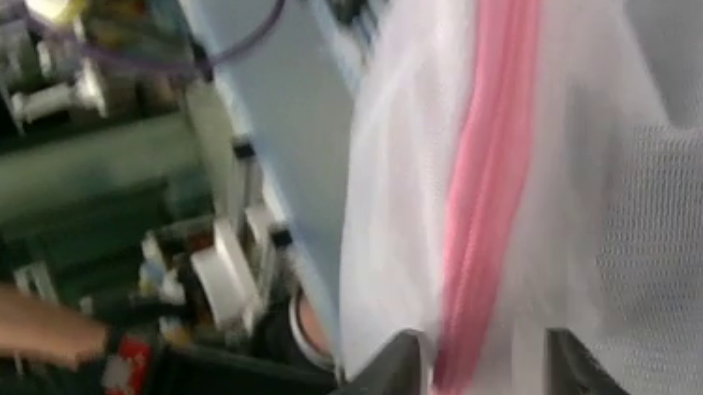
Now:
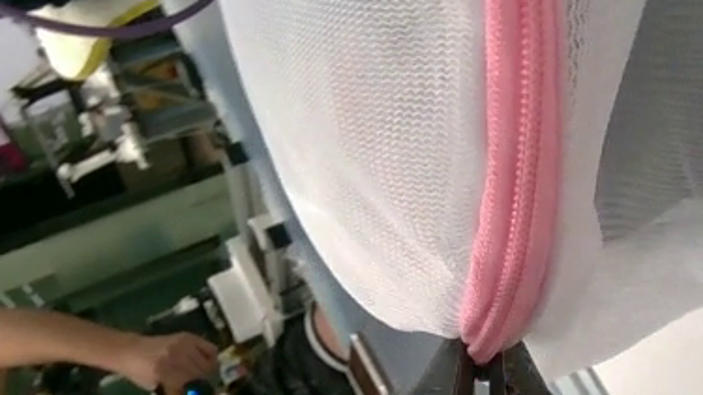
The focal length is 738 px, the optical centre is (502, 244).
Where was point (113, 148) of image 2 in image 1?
[70, 83]
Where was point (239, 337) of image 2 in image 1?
[217, 318]
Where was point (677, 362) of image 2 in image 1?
out of view
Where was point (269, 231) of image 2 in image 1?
[272, 233]
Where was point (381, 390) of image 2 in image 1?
out of view
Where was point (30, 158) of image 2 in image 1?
out of view
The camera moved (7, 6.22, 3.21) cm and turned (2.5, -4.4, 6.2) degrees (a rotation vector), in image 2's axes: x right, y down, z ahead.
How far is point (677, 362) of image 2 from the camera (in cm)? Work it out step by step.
Match in image 1: out of view, so can't triangulate
Estimated depth ≈ 26.7 cm
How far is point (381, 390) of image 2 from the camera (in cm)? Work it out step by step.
Match in image 1: out of view, so can't triangulate
Estimated depth ≈ 73.6 cm
